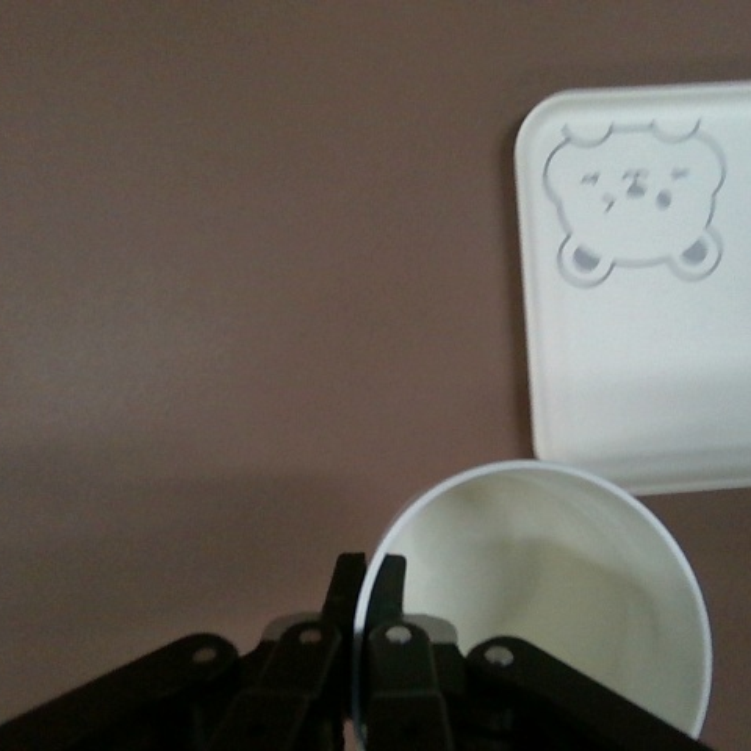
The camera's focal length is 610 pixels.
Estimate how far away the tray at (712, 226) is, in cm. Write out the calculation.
Physical span ≈ 22.4 cm
Opposite edges: (706, 85), (730, 486)
Span in the image = √((730 - 706)² + (486 - 85)²) = 402 px
Distance = focal length · physical span / span in the image = 610 · 22.4 / 402 = 34.0 cm
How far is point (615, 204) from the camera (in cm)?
33.8
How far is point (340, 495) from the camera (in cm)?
33.8
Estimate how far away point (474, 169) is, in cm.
33.8
